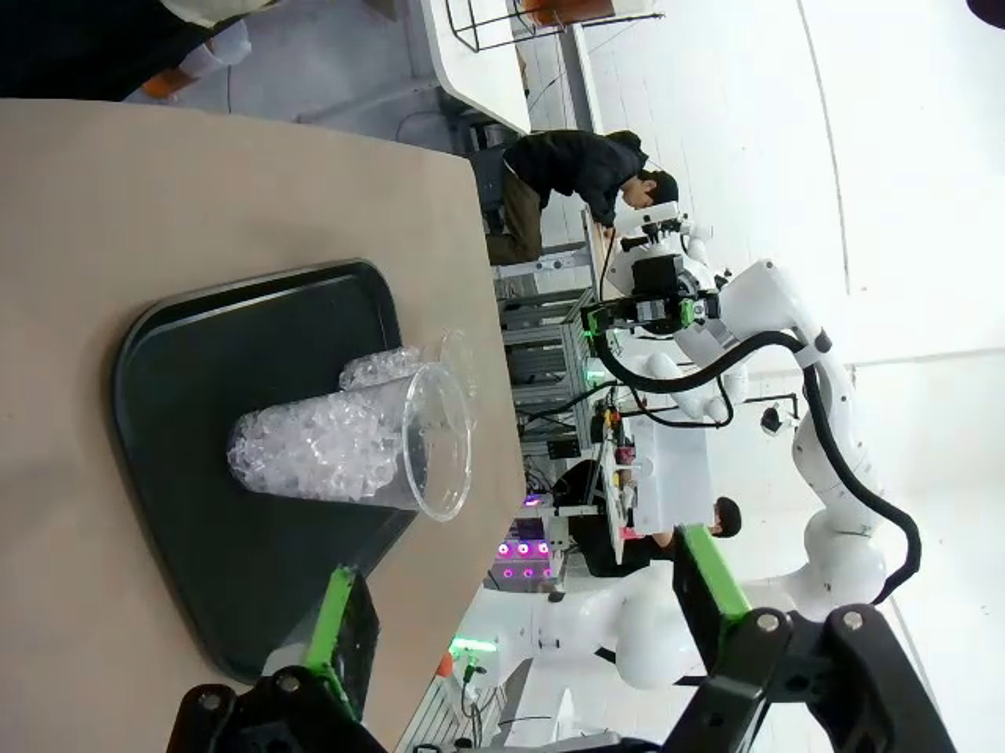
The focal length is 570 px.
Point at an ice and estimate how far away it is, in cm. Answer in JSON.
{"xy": [333, 446], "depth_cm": 30.9}
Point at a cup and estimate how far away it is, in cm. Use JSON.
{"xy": [388, 446], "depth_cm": 29.3}
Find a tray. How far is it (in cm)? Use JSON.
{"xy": [217, 353], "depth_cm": 34.3}
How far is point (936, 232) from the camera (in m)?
3.20
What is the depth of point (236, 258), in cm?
36.1
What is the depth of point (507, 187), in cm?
224.5
